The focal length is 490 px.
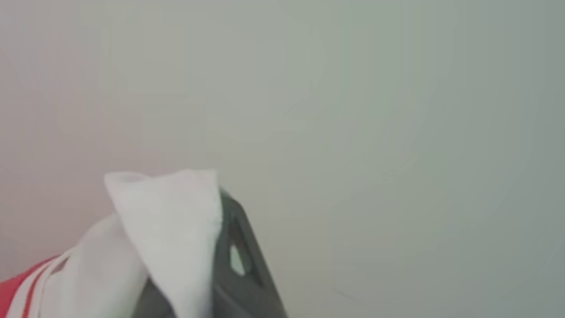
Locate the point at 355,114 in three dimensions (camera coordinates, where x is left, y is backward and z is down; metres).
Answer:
(-0.028, -0.200, -0.018)

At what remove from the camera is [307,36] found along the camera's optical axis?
0.179 m

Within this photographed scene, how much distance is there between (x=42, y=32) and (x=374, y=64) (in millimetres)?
132

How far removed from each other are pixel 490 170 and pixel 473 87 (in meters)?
0.041

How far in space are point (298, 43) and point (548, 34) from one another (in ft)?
0.265

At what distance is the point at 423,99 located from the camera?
0.631 feet

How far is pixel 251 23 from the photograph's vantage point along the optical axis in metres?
0.177

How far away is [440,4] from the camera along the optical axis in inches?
6.74

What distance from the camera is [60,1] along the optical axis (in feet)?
0.584

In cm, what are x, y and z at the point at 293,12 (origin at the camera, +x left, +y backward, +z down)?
(-0.4, -17.3, -5.2)

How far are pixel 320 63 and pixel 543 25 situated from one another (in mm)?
72

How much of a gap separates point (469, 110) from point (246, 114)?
0.272 ft

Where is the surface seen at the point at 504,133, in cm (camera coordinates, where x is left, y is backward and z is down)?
(-8.1, -19.4, -1.0)

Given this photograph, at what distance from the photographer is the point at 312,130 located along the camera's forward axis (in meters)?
0.206

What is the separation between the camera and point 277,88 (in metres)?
0.194

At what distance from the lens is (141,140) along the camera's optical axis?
0.691 feet

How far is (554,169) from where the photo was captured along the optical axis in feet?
0.661
